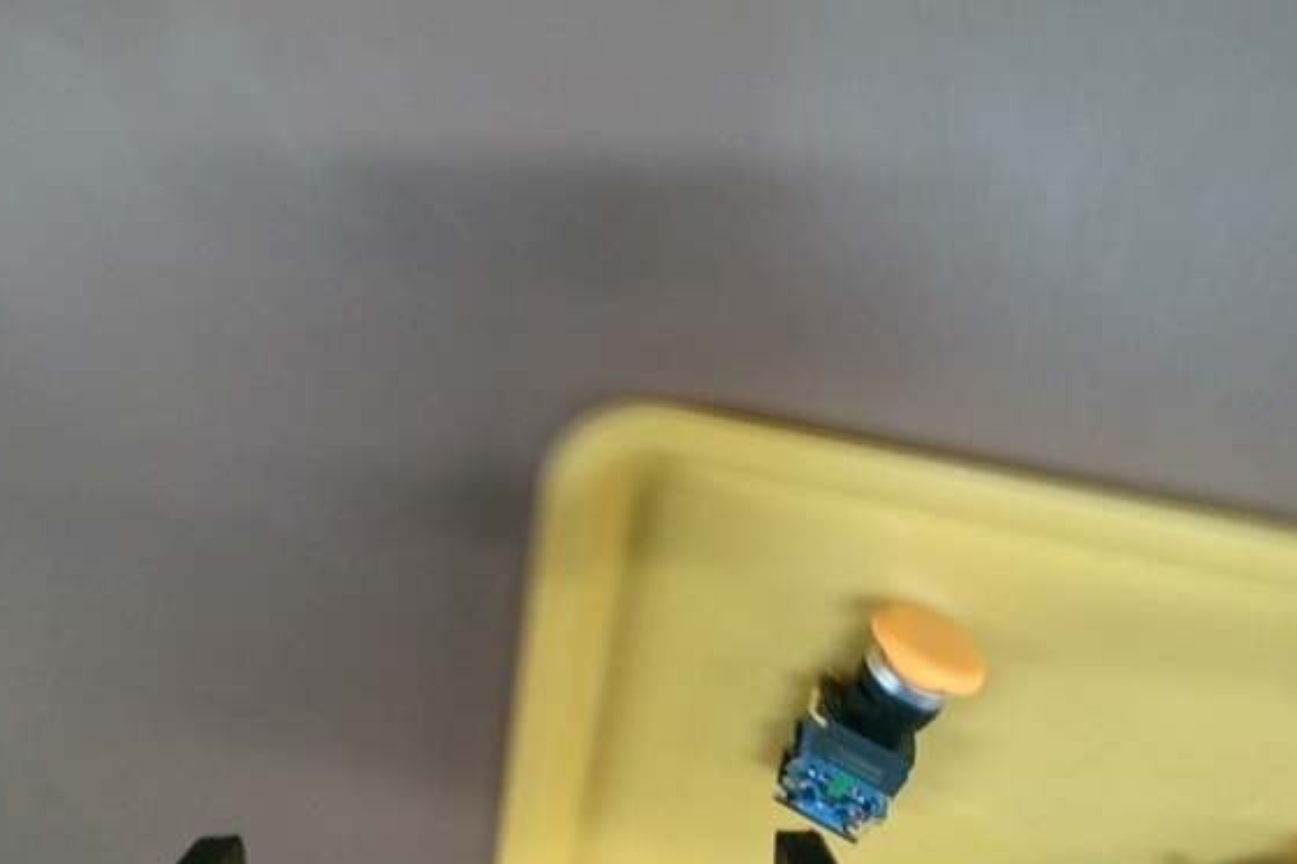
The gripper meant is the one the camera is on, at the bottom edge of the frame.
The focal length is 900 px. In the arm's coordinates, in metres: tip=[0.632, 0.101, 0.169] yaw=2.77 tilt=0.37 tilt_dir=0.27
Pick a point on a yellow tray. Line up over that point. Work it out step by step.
Yellow tray: at (716, 554)
Spot straight below the gripper: (679, 536)
Offset right in the picture: about 0.013 m
Offset up in the picture: about -0.006 m
Picture right, in the arm's axes = (cos(yaw), sin(yaw)) = (cos(2.77), sin(2.77)) = (-0.932, 0.363)
Picture up, in the arm's axes = (-sin(yaw), cos(yaw)) = (-0.363, -0.932)
Move = offset right * picture right + offset up * picture up = 0.013 * (-0.932, 0.363) + (-0.006) * (-0.363, -0.932) = (-0.010, 0.010) m
New position = tip + move = (0.632, 0.101) + (-0.010, 0.010) = (0.622, 0.111) m
Distance to move = sqrt((-0.010)^2 + 0.010^2) = 0.014 m
Lined up already (within 0.02 m)? 0.014 < 0.02, so yes
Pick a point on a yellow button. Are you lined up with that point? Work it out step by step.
Yellow button: at (927, 652)
Spot straight below the gripper: (679, 536)
Offset right in the picture: about 0.085 m
Offset up in the picture: about -0.027 m
Picture right, in the arm's axes = (cos(yaw), sin(yaw)) = (cos(2.77), sin(2.77)) = (-0.932, 0.363)
Picture up, in the arm's axes = (-sin(yaw), cos(yaw)) = (-0.363, -0.932)
Move = offset right * picture right + offset up * picture up = 0.085 * (-0.932, 0.363) + (-0.027) * (-0.363, -0.932) = (-0.069, 0.056) m
New position = tip + move = (0.632, 0.101) + (-0.069, 0.056) = (0.563, 0.157) m
Distance to move = sqrt((-0.069)^2 + 0.056^2) = 0.089 m
Lined up (within 0.02 m)? 0.089 >= 0.02, so no
